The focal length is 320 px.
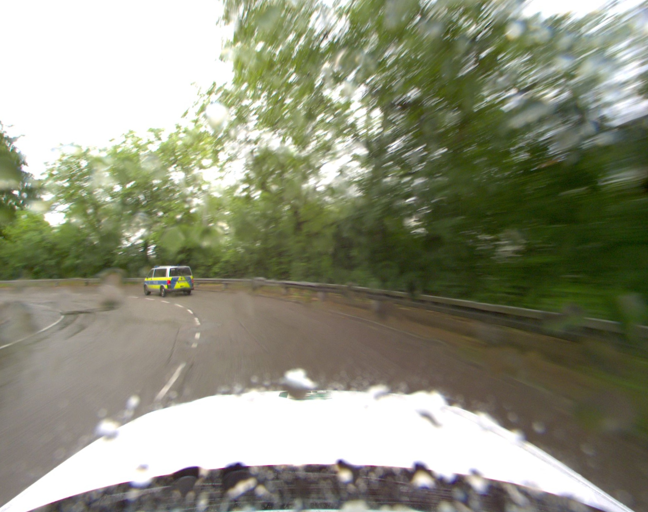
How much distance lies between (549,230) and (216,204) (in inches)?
1365

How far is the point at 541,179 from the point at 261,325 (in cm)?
722

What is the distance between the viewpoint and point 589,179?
7359 millimetres

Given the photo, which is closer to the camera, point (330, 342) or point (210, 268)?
point (330, 342)

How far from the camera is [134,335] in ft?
26.1

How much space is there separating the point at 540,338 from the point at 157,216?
33753 mm

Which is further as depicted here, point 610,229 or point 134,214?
point 134,214

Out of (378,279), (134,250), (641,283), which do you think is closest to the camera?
(641,283)

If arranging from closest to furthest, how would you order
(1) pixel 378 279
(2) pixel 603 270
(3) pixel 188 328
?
(2) pixel 603 270 → (3) pixel 188 328 → (1) pixel 378 279

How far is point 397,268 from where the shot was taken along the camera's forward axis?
1222 cm

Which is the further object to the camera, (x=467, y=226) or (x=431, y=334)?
(x=467, y=226)

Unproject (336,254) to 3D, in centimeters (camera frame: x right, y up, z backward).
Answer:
(53, 6, -1606)

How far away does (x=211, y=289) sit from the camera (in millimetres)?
22712

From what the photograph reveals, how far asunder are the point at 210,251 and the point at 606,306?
91.2 ft

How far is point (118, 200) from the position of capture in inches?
1178

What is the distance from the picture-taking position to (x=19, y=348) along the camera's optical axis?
6857mm

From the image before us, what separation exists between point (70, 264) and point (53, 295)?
11.0m

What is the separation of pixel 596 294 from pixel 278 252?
1799cm

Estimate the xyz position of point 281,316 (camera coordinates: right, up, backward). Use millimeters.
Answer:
(-1404, -1898, -10001)

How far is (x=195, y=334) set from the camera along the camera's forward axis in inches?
303

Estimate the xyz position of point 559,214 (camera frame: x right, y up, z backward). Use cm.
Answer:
(524, 91, -770)

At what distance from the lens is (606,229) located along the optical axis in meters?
6.44

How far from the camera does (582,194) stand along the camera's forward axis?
7.77 meters
